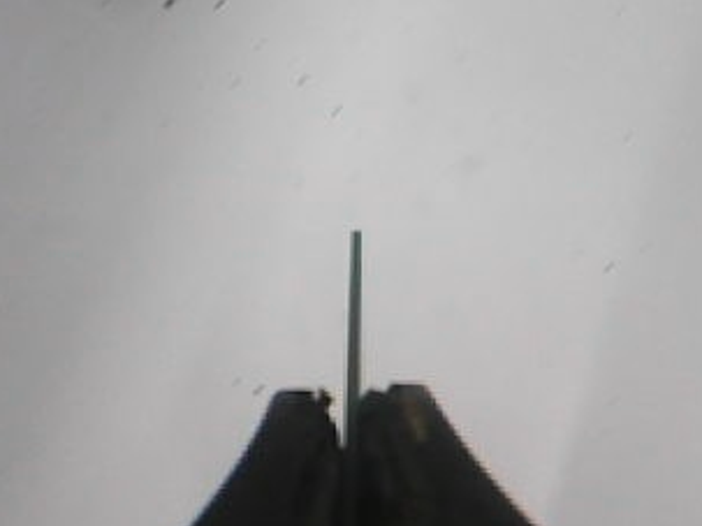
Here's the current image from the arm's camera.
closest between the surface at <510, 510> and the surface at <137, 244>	The surface at <510, 510>
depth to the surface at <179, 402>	29.8 cm
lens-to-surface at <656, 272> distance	32.0 cm
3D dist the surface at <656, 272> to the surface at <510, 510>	23.6 cm
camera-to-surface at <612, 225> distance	32.5 cm
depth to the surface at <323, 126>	33.1 cm
